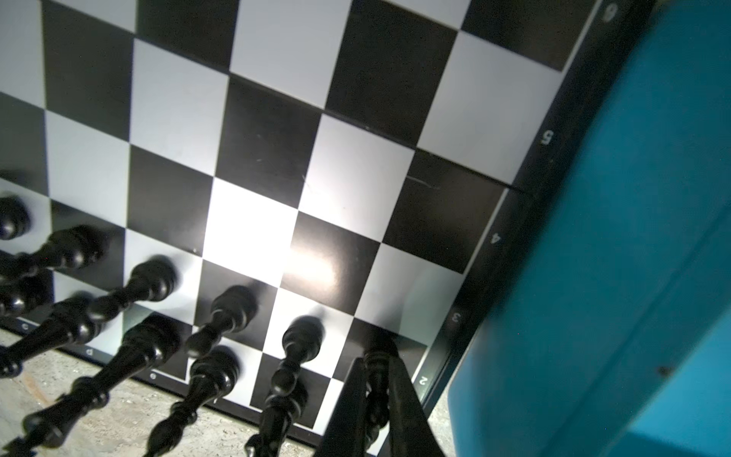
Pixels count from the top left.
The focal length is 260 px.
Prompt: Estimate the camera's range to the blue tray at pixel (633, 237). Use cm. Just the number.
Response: 5.8

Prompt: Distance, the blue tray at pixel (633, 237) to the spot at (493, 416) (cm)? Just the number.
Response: 6.7

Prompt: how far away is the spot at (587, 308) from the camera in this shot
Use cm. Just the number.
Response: 6.4

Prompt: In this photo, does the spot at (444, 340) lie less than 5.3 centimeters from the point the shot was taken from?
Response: No

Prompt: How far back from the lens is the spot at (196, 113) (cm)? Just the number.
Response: 8.5

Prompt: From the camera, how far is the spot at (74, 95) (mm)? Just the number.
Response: 88

